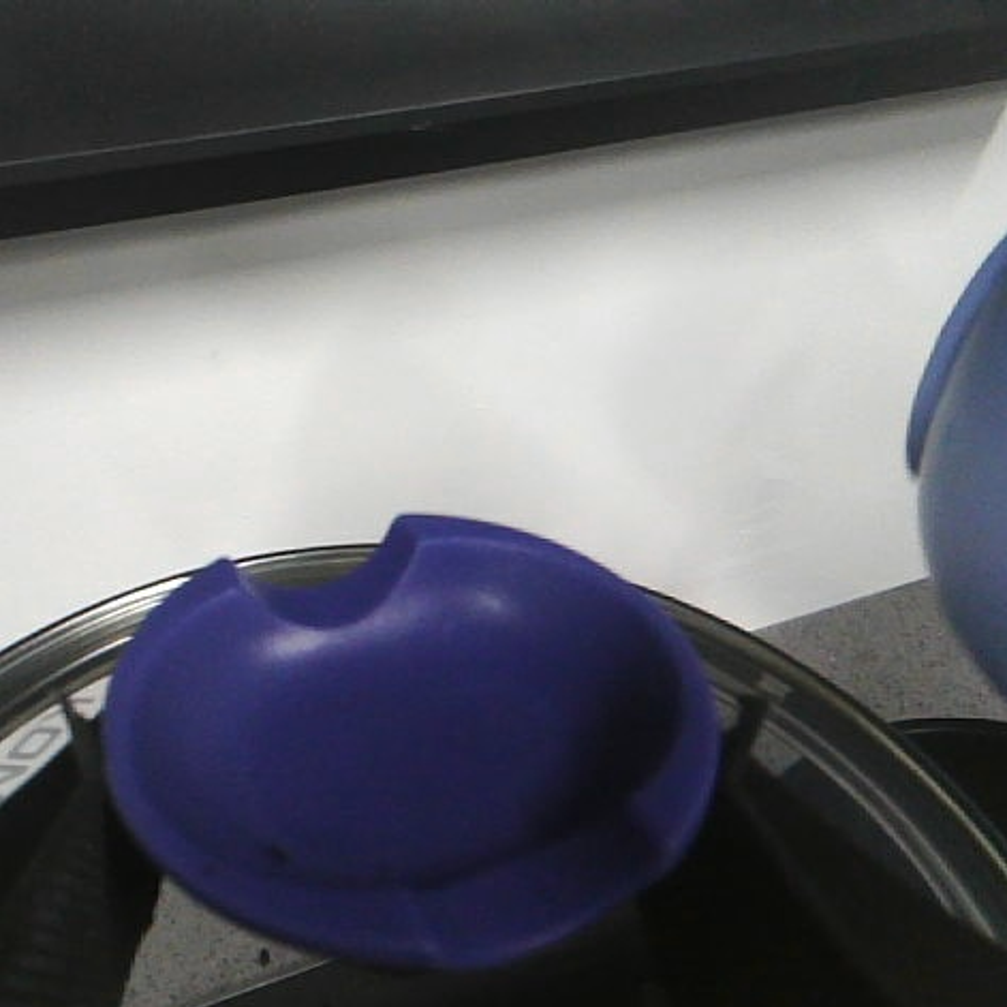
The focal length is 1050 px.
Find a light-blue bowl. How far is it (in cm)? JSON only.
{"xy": [999, 432], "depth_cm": 20.2}
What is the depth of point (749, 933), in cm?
10.0
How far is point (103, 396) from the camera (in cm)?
38.1
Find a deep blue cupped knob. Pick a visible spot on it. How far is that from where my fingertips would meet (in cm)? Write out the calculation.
Where the fingertips would meet: at (406, 770), depth: about 11.6 cm
Deep blue cupped knob: at (439, 753), depth: about 11.5 cm
Forward = object depth - fingertip depth = 11.5 - 11.6 = -0.1 cm
Right of the fingertips: about 0.4 cm
Down from the fingertips: about -0.2 cm
Total distance = sqrt(forward^2 + right^2 + down^2) = sqrt((-0.1)^2 + 0.4^2 + (-0.2)^2) = 0.5 cm
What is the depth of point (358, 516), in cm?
45.2
